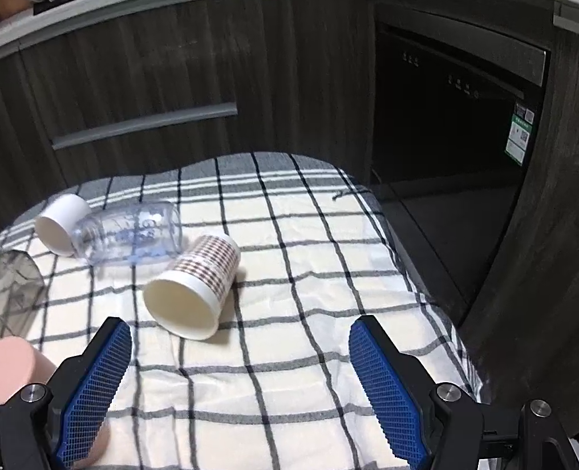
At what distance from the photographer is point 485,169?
531 millimetres

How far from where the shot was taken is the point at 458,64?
0.522 meters

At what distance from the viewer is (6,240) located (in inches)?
16.67

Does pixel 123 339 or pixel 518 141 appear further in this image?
pixel 518 141

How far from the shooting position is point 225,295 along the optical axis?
0.992 feet

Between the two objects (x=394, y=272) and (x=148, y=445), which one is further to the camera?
(x=394, y=272)

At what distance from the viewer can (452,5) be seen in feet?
1.560

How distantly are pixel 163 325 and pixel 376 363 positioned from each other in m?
0.260

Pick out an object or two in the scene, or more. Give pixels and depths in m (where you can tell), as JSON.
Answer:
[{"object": "cloth", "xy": [291, 407], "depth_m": 0.252}, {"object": "patterned paper cup", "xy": [191, 287], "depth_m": 0.268}, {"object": "clear jar", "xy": [129, 233]}, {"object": "white cup", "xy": [60, 222], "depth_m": 0.362}, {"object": "smoky clear pitcher", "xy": [6, 293]}, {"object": "pink cup", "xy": [3, 376], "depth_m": 0.152}]

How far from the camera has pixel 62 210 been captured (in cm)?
37.5

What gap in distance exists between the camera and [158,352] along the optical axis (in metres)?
0.293

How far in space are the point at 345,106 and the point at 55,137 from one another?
89.0 centimetres

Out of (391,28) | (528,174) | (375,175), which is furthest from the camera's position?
(375,175)

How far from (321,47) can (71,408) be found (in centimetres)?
98.4

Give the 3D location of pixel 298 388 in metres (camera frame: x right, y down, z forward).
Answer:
(0.010, 0.124, 0.266)

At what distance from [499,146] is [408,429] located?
1.777ft

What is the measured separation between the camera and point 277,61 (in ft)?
2.864

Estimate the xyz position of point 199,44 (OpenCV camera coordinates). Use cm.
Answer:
(-22.1, -50.1, 80.3)
